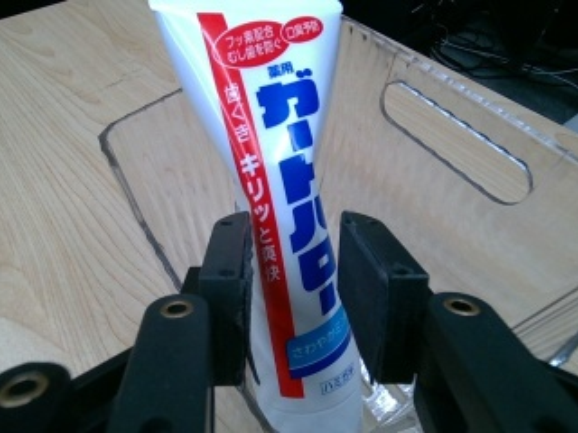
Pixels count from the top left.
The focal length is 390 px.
Is there a toothpaste tube in this image? Yes or no?
yes
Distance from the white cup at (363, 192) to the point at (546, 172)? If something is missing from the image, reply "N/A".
N/A
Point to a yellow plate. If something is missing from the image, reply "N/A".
N/A
